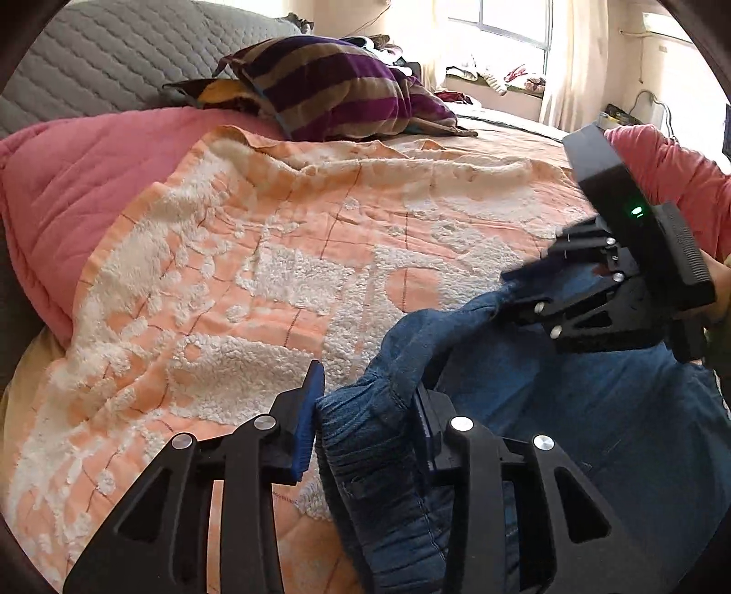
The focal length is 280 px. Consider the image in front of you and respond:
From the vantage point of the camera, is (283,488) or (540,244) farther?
(540,244)

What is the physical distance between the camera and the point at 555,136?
87.3cm

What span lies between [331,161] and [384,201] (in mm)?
102

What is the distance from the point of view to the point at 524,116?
196.2 cm

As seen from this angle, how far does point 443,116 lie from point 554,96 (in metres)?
2.406

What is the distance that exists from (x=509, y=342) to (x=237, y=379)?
17.9cm

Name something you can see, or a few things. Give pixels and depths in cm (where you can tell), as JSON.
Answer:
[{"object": "pink quilt", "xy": [69, 183]}, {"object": "orange-and-white blanket", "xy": [274, 274], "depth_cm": 24.0}, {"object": "purple-and-tan striped pillow", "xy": [338, 87], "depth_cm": 38.8}]

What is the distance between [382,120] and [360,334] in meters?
0.465

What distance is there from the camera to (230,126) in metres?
0.298

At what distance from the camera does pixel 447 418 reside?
0.084 meters

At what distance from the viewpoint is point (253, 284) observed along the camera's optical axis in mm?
231

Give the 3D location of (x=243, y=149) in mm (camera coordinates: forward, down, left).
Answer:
(304, -198, 155)

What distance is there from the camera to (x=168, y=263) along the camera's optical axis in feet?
0.728

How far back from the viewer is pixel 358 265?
0.823ft

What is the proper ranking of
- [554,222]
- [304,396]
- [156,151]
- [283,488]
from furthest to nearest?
1. [554,222]
2. [156,151]
3. [283,488]
4. [304,396]

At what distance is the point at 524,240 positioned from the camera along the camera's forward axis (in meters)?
0.290

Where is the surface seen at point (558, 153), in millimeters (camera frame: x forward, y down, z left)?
(657, -483, -642)

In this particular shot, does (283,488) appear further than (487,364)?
No
